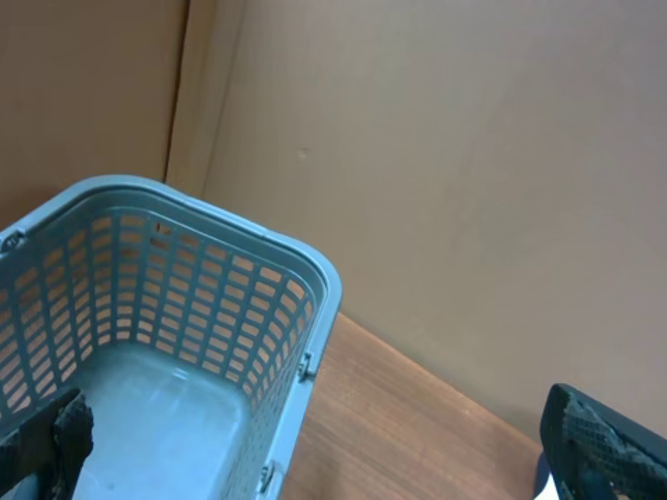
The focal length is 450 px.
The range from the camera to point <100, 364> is 23.2 inches.
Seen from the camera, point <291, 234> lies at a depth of 34.4 inches.
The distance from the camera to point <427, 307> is 31.4 inches.
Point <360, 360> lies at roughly 31.5 inches from the camera.
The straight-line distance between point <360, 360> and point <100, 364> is 16.5 inches.
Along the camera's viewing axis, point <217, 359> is 24.2 inches out.
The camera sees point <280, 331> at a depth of 22.4 inches.
